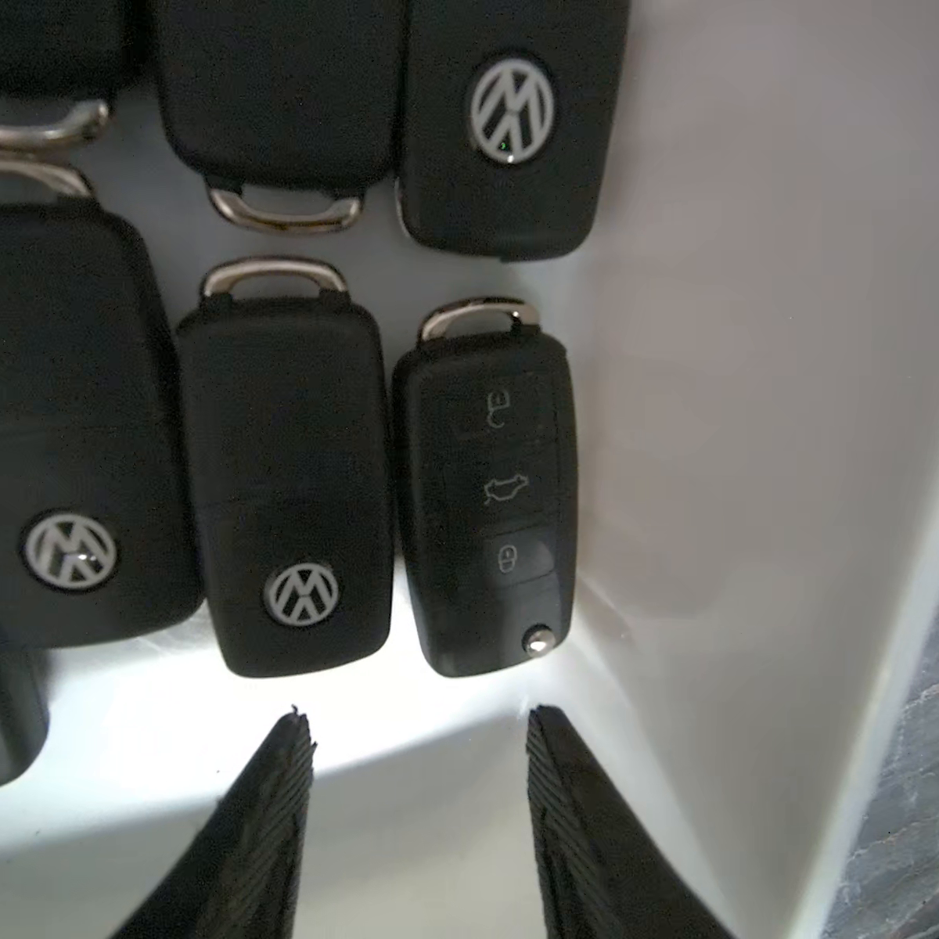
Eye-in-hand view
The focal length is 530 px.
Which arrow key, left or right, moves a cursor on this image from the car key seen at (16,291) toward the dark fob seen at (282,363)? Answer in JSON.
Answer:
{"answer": "right"}
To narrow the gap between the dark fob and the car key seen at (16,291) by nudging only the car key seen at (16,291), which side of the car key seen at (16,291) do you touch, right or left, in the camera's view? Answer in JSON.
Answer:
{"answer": "left"}
